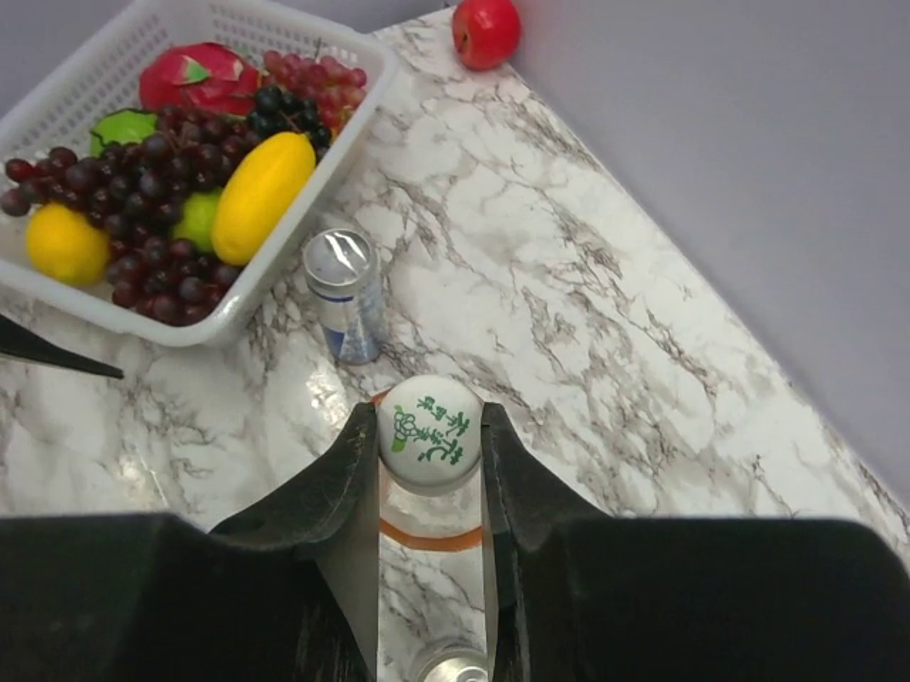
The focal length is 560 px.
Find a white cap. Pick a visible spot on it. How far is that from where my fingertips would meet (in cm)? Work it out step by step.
Where the fingertips would meet: pixel (435, 417), depth ≈ 14.9 cm
White cap: pixel (431, 412), depth ≈ 13.7 cm
Ahead = object depth - fingertip depth = 13.7 - 14.9 = -1.2 cm
Right of the fingertips ≈ -0.1 cm
Down from the fingertips ≈ -0.3 cm
Total distance = √(ahead² + right² + down²) = √((-1.2)² + (-0.1)² + (-0.3)²) = 1.2 cm
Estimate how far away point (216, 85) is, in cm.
50.8
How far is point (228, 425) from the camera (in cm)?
46.6
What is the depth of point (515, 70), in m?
0.680
